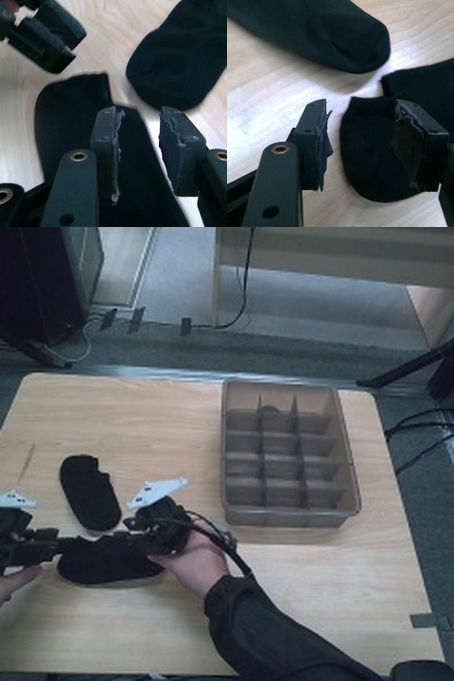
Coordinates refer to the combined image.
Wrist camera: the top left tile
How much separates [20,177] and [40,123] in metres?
0.047

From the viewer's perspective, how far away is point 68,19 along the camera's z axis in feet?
0.544

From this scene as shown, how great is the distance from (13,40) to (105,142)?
0.106 m

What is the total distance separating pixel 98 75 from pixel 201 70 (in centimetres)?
9.4

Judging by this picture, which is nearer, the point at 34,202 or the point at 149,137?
the point at 34,202

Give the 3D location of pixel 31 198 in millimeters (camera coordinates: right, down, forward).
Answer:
(-25, 26, 63)

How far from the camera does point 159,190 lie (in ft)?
0.447

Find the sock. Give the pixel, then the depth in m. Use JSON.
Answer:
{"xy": [64, 128], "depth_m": 0.177}

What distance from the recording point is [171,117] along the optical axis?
0.087 meters

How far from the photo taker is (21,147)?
18.1cm

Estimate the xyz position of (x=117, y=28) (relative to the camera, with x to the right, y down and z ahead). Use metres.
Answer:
(0.005, -0.098, 0.239)

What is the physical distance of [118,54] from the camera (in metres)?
0.217

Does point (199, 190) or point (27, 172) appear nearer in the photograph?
point (199, 190)

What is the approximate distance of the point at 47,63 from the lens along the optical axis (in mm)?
148

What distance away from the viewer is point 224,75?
17.8 cm

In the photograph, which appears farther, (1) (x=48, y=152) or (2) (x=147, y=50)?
(2) (x=147, y=50)

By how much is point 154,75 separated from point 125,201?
0.111 meters

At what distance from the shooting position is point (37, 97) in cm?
20.7
